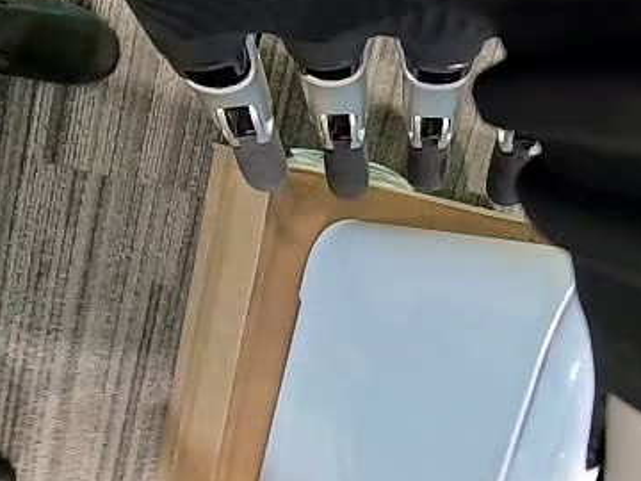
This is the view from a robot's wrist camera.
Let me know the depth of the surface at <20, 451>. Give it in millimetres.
606 millimetres from the camera.
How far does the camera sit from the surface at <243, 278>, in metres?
The depth is 0.472 metres.
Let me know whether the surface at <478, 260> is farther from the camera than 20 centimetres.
Yes
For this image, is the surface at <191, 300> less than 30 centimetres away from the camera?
No
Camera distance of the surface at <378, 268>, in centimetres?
It's about 37.3 centimetres away.
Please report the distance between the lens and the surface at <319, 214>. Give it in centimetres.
Depth: 46.8 centimetres.
